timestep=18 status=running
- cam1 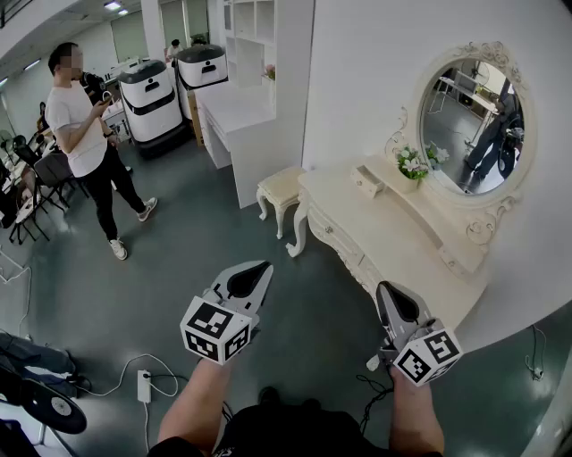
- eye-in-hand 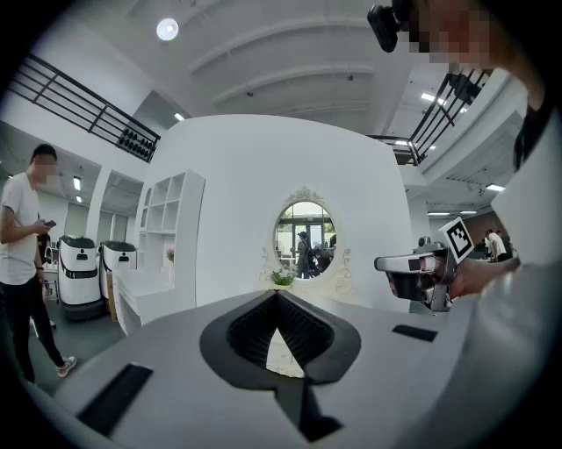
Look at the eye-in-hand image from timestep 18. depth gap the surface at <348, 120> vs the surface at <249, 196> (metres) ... 2.703
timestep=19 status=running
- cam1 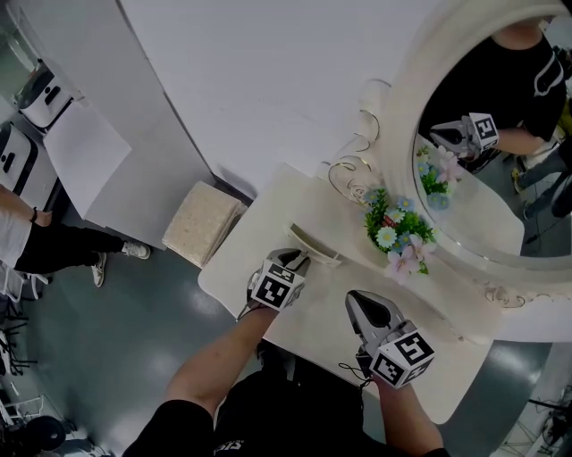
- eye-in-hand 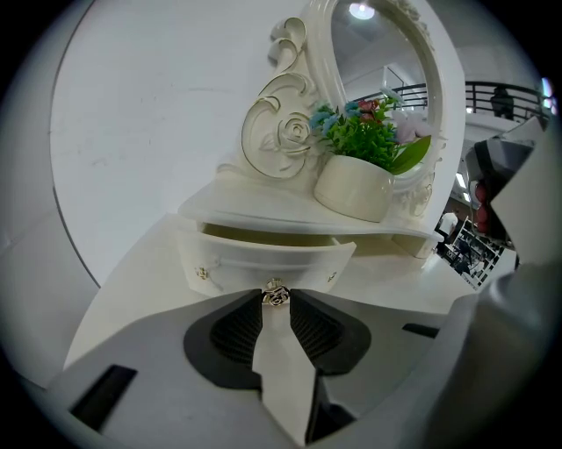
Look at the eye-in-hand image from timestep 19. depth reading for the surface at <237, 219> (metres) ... 0.111
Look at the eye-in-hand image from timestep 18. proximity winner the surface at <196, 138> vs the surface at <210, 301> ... surface at <210, 301>
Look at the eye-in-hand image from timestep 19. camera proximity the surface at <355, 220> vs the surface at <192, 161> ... surface at <355, 220>
